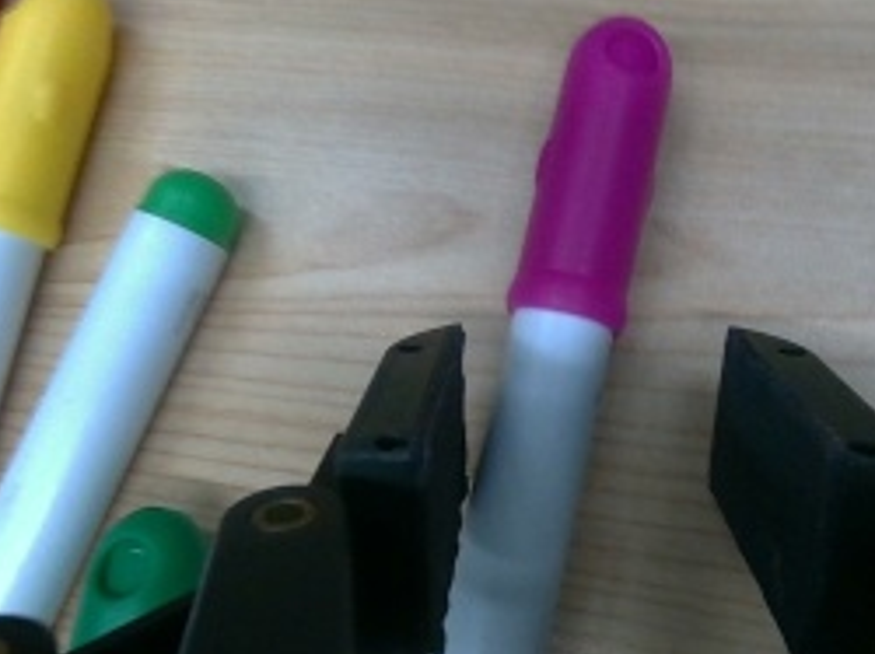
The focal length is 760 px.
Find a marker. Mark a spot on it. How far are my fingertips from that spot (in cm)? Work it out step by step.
Where the fingertips would meet: at (576, 400), depth ≈ 11.2 cm
Marker: at (565, 295), depth ≈ 10.6 cm
Forward = object depth - fingertip depth = 10.6 - 11.2 = -0.6 cm
Right of the fingertips ≈ -0.2 cm
Down from the fingertips ≈ -1.5 cm
Total distance = √(forward² + right² + down²) = √((-0.6)² + (-0.2)² + (-1.5)²) = 1.6 cm
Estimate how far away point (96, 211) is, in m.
0.13
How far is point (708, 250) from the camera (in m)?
0.12
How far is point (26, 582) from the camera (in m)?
0.11
